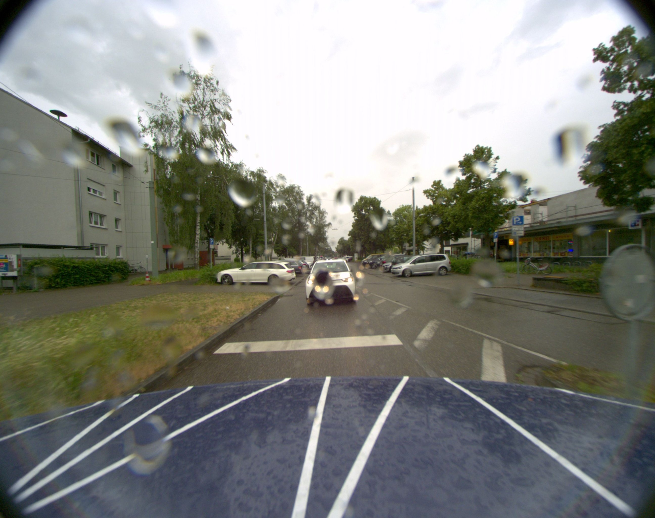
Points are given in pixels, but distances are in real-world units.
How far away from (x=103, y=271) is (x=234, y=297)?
36.1 feet

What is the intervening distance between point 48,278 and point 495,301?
817 inches

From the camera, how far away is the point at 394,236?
58.5 metres

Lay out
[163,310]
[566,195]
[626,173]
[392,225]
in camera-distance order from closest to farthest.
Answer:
[163,310], [626,173], [566,195], [392,225]

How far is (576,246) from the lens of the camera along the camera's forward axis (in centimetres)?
1936

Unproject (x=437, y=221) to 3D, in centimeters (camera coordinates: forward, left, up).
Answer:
(2856, -1347, 491)

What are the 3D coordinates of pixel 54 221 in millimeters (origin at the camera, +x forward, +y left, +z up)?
(17198, 20480, 2952)

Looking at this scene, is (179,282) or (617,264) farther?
(617,264)

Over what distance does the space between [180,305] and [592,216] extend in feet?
92.4

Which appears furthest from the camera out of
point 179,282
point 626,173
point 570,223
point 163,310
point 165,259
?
point 165,259

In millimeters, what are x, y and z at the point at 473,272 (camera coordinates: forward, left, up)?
(16093, -10124, -761)

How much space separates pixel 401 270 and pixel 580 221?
1457 cm

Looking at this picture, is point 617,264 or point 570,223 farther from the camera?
point 570,223

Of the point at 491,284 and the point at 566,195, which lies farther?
the point at 566,195

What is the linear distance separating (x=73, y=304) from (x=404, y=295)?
13292mm

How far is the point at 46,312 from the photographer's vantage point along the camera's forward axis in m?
7.76

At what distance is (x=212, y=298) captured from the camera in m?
9.95

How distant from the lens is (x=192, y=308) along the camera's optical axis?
26.3 ft

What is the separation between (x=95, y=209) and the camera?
19.4 metres

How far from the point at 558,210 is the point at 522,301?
63.7 feet

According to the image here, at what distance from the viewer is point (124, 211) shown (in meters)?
23.2

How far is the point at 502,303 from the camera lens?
27.0 ft

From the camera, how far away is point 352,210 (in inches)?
1725
